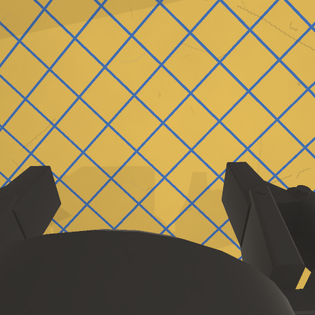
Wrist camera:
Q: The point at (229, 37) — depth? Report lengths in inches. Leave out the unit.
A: 5.7
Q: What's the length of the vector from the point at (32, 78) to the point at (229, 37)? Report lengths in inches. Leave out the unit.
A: 5.5
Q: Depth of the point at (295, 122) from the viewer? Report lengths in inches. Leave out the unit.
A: 5.9
